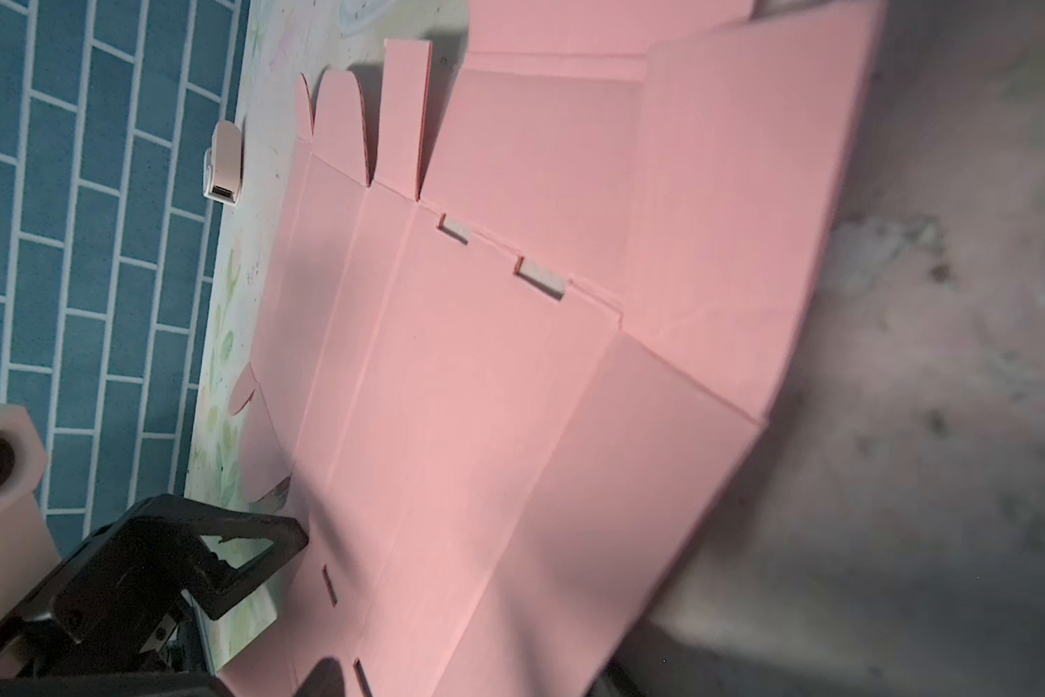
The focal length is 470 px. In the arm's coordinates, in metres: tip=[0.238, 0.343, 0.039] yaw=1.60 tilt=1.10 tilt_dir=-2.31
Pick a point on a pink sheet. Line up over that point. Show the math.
Pink sheet: pixel (510, 437)
Going straight down, the gripper lands at: (521, 663)
Error right in the picture ≈ -0.001 m
Error up in the picture ≈ 0.047 m
Picture right, in the arm's axes = (cos(yaw), sin(yaw)) = (cos(1.60), sin(1.60)) = (-0.029, 1.000)
Picture up, in the arm's axes = (-sin(yaw), cos(yaw)) = (-1.000, -0.029)
Move = error right × picture right + error up × picture up = -0.001 × (-0.029, 1.000) + 0.047 × (-1.000, -0.029) = (-0.047, -0.002) m
Goal = tip + move = (0.238, 0.343) + (-0.047, -0.002) = (0.191, 0.341) m
Distance to move = √((-0.047)² + (-0.002)²) = 0.047 m
Lined up to begin with (within 0.02 m)? 0.047 ≥ 0.02, so no
